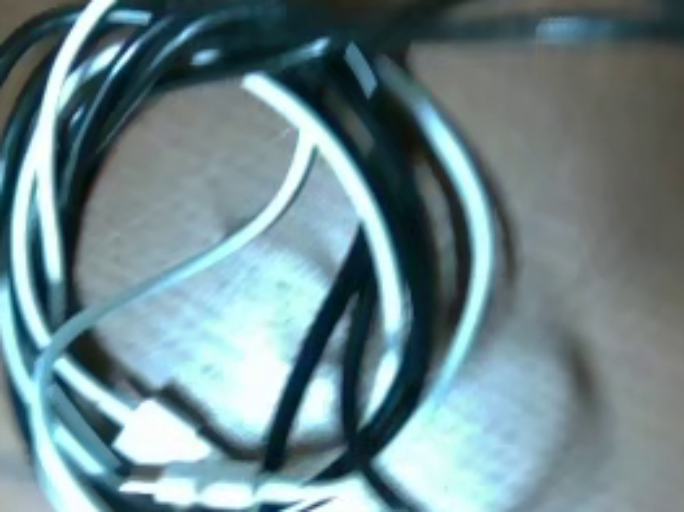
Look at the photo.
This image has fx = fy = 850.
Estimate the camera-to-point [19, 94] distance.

7.4 inches

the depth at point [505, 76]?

6.2 inches

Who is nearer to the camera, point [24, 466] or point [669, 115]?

point [669, 115]

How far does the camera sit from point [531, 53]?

6.1 inches

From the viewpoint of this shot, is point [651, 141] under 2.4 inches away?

nope

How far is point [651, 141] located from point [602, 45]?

0.7 inches

